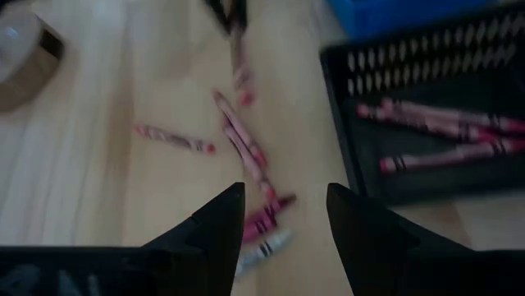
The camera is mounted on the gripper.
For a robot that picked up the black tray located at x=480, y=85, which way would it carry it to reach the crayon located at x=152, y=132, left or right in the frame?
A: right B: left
B: left
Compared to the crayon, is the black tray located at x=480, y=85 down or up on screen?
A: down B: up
B: up
